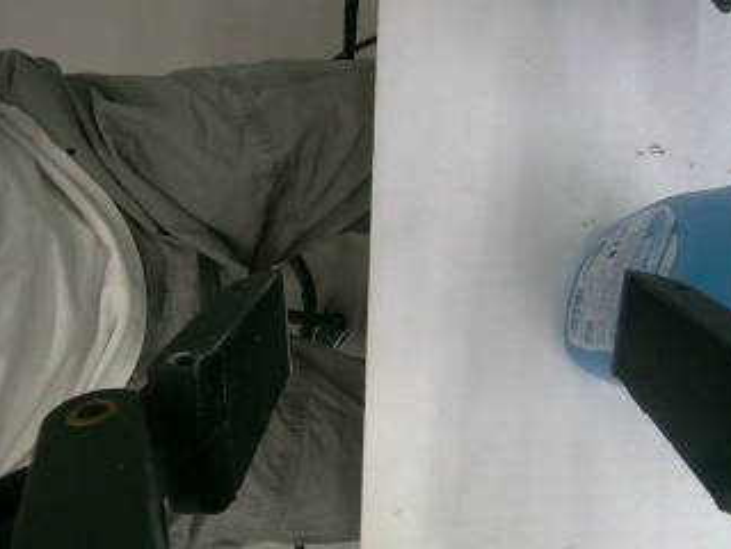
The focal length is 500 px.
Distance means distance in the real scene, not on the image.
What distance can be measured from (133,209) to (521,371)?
299 mm

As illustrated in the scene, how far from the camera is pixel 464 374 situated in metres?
0.272

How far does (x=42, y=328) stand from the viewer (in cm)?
33.1

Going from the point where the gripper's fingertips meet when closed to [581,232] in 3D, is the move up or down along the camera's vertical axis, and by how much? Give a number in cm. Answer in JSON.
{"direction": "up", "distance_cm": 3.0}

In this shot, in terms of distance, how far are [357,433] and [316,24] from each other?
884mm

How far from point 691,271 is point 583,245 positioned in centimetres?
12.6

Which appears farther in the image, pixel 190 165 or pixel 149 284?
pixel 149 284

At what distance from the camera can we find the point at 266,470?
389mm

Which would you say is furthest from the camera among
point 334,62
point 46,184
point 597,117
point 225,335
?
point 334,62

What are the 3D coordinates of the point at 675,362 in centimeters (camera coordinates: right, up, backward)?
(5.3, -1.5, -8.0)

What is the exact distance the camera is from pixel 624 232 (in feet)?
0.742

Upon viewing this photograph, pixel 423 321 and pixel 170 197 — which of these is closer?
pixel 423 321

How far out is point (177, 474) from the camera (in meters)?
0.073

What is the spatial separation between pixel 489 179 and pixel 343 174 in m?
0.151

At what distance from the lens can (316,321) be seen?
0.928 m

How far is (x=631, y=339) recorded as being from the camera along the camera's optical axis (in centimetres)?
9.4

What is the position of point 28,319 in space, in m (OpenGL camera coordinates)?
(-0.207, -0.027, -0.322)

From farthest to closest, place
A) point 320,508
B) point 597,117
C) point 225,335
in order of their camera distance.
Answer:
point 320,508 > point 597,117 > point 225,335

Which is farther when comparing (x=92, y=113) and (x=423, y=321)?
(x=92, y=113)

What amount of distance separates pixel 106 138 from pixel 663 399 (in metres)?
0.382

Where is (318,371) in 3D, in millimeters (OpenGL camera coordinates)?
(-39, -83, -427)

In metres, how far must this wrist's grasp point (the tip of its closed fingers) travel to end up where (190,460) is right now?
0.061

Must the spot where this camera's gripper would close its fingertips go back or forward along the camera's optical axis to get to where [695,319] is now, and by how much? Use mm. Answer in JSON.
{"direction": "back", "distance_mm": 36}

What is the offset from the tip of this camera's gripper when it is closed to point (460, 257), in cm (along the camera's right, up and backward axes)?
(3.6, 1.6, -16.7)

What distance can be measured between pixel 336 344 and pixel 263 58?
593mm

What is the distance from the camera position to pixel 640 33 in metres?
0.276

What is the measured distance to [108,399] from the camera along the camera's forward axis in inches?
2.76
